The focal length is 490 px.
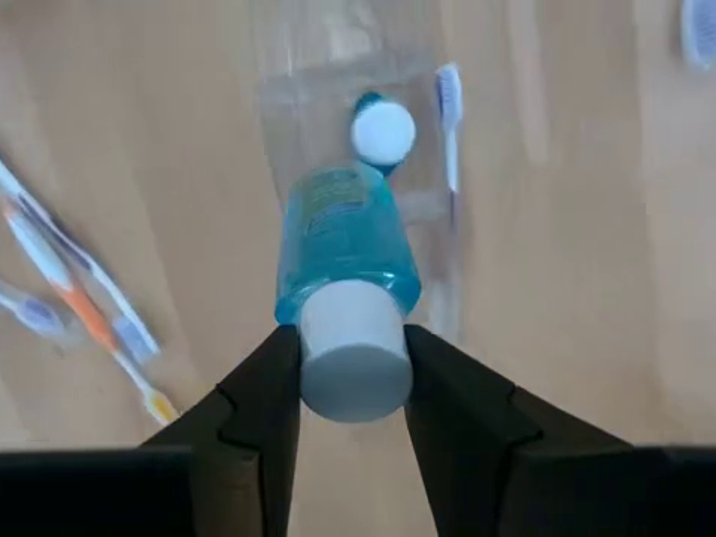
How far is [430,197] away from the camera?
0.275 meters

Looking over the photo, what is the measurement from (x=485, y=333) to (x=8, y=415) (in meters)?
0.329

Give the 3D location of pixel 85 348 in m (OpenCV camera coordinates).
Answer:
(-0.179, 0.053, 0.302)

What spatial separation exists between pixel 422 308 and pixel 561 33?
0.161 metres

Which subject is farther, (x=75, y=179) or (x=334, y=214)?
(x=75, y=179)

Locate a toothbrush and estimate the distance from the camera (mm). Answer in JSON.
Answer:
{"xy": [446, 105], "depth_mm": 263}

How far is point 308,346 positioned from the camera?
94 millimetres

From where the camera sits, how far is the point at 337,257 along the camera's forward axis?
0.364ft

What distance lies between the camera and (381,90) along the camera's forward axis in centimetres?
26.1

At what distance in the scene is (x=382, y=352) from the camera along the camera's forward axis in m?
0.091

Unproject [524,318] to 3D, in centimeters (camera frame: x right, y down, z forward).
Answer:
(9.6, 2.9, 29.3)

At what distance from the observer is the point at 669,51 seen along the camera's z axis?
25.5 cm

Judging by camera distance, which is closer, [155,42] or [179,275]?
[155,42]

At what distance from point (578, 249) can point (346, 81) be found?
6.23 inches

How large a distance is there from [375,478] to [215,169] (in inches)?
8.80

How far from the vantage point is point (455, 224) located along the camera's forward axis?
0.916ft

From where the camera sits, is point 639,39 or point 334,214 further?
point 639,39

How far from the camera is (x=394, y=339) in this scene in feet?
0.312
